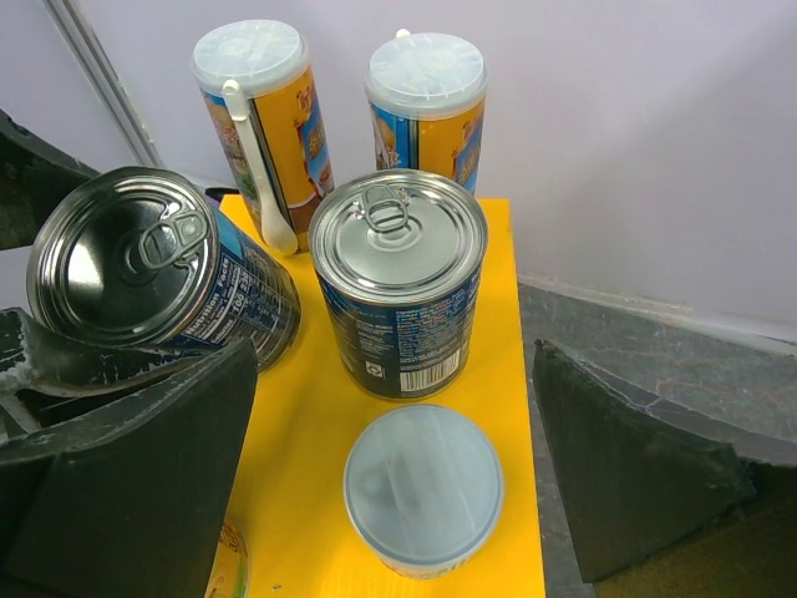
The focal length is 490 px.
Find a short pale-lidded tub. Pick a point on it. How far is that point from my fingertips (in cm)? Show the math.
Where the fingertips would meet: at (392, 355), depth ~ 14.9 cm
Short pale-lidded tub: at (425, 488), depth ~ 20.3 cm
Ahead = object depth - fingertip depth = 20.3 - 14.9 = 5.4 cm
Right of the fingertips ~ 1.3 cm
Down from the fingertips ~ 6.2 cm
Distance = sqrt(ahead**2 + right**2 + down**2) = sqrt(5.4**2 + 1.3**2 + 6.2**2) = 8.3 cm
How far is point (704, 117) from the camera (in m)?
0.494
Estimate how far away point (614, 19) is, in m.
0.455
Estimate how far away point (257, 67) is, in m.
0.258
